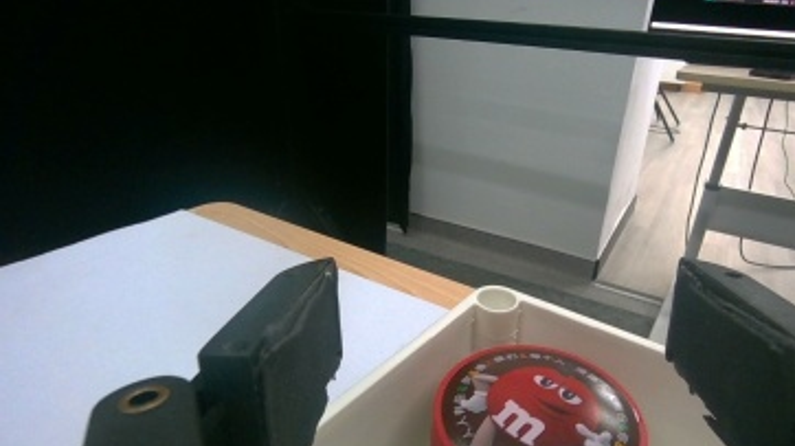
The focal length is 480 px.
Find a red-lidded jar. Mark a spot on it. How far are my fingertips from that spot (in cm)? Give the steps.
Where the fingertips would meet: at (502, 288), depth: about 11.2 cm
Red-lidded jar: at (539, 433), depth: about 13.5 cm
Ahead = object depth - fingertip depth = 13.5 - 11.2 = 2.3 cm
Right of the fingertips: about 1.2 cm
Down from the fingertips: about 4.2 cm
Total distance = sqrt(ahead^2 + right^2 + down^2) = sqrt(2.3^2 + 1.2^2 + 4.2^2) = 4.9 cm
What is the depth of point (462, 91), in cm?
161.9
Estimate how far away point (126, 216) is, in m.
1.004
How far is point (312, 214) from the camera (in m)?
1.437
